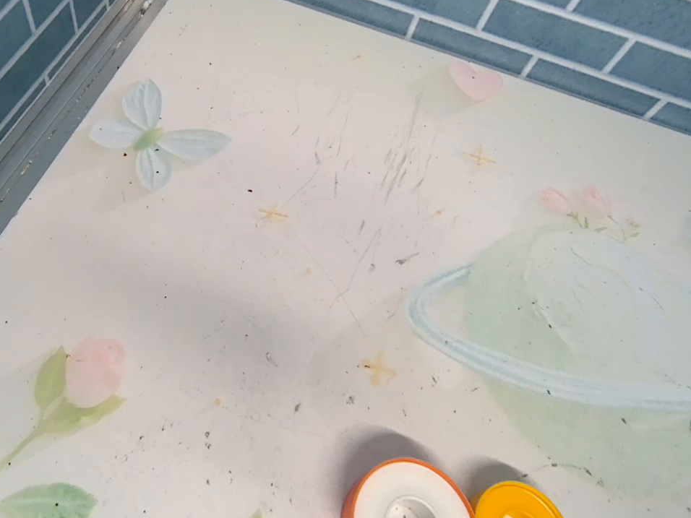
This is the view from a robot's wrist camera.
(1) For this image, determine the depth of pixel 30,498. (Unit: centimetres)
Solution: Maybe 25.1 cm.
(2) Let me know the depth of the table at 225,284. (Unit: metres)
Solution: Close to 0.349 m.
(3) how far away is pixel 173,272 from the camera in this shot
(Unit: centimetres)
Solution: Around 34.2 cm.
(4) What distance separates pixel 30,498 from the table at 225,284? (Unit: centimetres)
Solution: Straight line: 17.8 cm.
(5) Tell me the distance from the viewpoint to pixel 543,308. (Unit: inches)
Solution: It's 16.3 in away.
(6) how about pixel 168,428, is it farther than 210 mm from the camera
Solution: Yes
